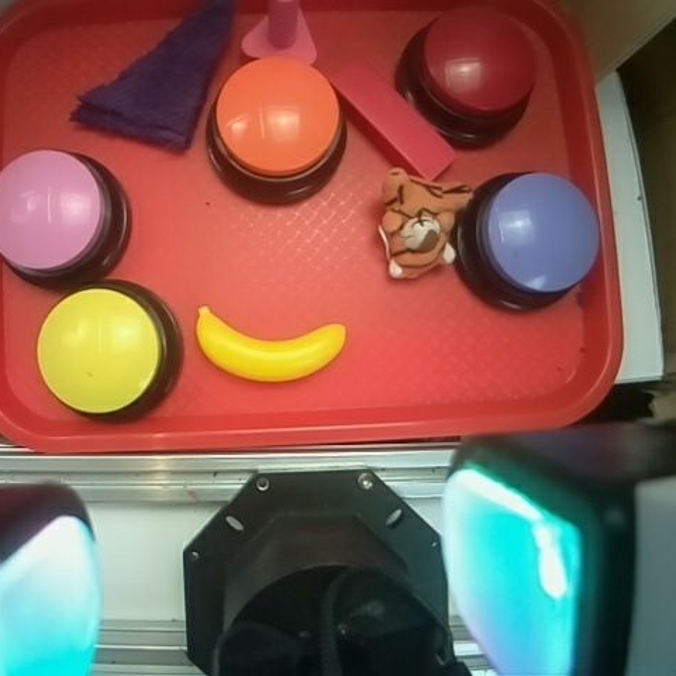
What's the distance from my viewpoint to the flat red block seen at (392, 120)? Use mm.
~280 mm.
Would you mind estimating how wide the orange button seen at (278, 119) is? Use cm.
~7.1 cm.
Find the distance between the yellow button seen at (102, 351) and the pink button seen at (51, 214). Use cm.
~8.3 cm.
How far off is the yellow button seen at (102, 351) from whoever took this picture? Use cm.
~25.3 cm.
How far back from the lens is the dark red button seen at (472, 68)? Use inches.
~10.4 in.
